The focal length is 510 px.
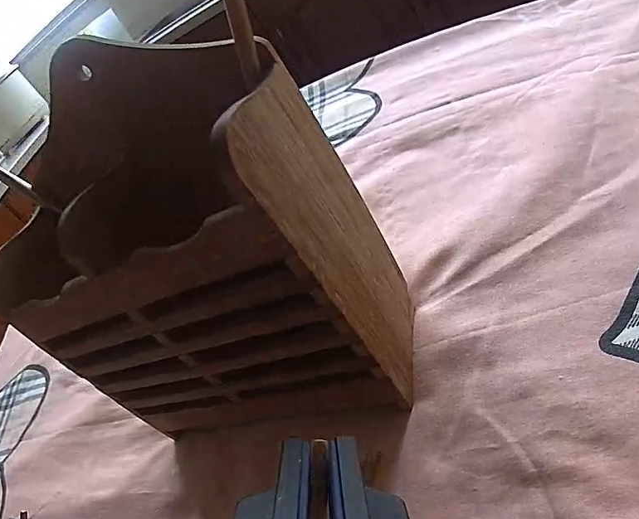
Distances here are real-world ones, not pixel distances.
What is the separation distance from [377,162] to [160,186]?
0.178 m

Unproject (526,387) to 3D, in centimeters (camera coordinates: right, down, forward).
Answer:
(8.0, 4.8, 18.2)

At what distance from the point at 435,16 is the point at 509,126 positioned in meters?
0.971

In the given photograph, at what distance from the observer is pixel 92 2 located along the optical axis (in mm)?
1644

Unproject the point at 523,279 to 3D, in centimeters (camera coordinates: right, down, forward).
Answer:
(9.1, 0.8, 21.7)

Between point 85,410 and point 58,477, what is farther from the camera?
point 85,410

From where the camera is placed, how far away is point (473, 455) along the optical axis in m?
0.174

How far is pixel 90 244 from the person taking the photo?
16.3 cm

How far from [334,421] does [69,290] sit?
123 mm

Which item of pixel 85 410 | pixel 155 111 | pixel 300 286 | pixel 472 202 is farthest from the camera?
pixel 85 410

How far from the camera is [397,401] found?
20.2 cm

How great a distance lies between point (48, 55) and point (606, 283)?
2222 millimetres

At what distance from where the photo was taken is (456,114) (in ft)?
1.088

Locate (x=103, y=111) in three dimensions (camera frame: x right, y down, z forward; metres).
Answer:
(-0.086, -0.062, 0.188)

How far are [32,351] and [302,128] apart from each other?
38.5 cm

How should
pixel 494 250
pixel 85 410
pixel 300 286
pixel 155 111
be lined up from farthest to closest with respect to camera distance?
1. pixel 85 410
2. pixel 494 250
3. pixel 155 111
4. pixel 300 286

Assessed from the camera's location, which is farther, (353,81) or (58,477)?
(353,81)

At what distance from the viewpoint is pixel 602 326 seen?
0.593ft

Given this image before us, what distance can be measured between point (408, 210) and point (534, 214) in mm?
76

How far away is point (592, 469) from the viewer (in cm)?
14.5

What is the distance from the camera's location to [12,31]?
1.875 meters

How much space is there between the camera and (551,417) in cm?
16.8

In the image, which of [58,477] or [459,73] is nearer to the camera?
[58,477]
